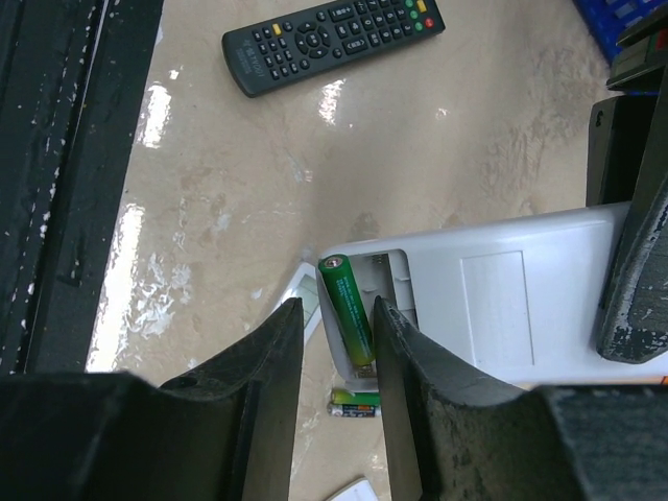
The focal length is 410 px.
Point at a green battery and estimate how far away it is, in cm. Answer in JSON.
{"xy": [335, 268], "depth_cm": 13.2}
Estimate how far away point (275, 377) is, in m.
0.09
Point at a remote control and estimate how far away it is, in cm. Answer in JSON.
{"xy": [277, 52], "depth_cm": 29.4}
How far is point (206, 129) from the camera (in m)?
0.30
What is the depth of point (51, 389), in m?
0.03
